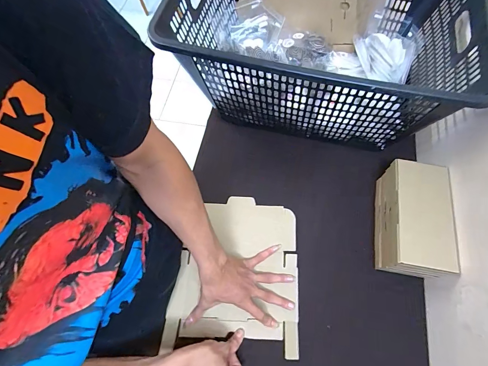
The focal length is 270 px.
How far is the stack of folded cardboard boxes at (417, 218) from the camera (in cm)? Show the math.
Endpoints: (418, 162), (419, 277)
Physical size ≈ 23.5 cm
Size in the image = sqrt((419 - 418)^2 + (277 - 162)^2) = 115 px
Distance from the camera = focal length * physical size / size in the image = 270 * 23.5 / 115 = 55.2 cm
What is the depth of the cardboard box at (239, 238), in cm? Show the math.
Endpoints: (246, 197), (246, 338)
Physical size ≈ 29.9 cm
Size in the image = 338 - 197 = 141 px
Distance from the camera = focal length * physical size / size in the image = 270 * 29.9 / 141 = 57.3 cm
